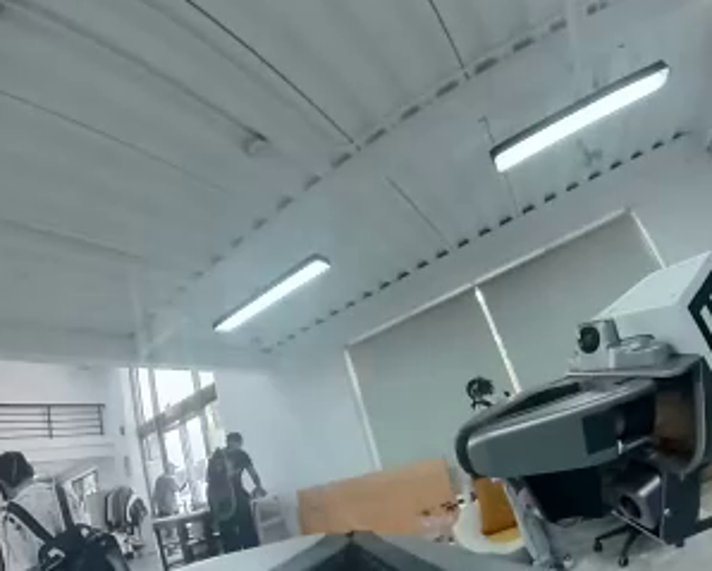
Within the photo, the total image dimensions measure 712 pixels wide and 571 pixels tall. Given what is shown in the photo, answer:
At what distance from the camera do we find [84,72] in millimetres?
1173

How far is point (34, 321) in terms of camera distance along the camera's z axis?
92.00 inches

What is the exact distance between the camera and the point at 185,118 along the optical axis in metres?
1.559

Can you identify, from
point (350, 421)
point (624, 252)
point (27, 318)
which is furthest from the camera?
point (350, 421)

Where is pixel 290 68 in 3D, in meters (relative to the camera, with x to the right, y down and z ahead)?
(-0.284, -0.993, 1.541)

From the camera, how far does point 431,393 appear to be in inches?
145.34

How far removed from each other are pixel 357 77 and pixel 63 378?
7710 millimetres

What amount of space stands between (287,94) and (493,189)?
1908 millimetres

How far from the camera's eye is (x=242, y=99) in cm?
158.9

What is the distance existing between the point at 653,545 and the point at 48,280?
4.420m

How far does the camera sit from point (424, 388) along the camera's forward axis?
3.740 metres

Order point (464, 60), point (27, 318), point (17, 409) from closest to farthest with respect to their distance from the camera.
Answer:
1. point (464, 60)
2. point (27, 318)
3. point (17, 409)

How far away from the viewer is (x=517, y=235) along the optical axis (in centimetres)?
347.7

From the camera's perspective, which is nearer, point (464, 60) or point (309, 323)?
point (464, 60)

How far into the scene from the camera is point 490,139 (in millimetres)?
2343

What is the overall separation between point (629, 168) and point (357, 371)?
358.4 centimetres

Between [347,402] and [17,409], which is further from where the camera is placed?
[17,409]

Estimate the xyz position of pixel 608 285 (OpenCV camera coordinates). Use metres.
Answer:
(2.379, -0.069, 3.077)

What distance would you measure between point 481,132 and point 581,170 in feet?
4.549

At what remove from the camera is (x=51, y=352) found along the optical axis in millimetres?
2424

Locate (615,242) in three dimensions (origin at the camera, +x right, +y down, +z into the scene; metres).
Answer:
(2.468, -0.483, 3.103)

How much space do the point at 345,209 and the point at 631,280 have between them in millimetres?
2716
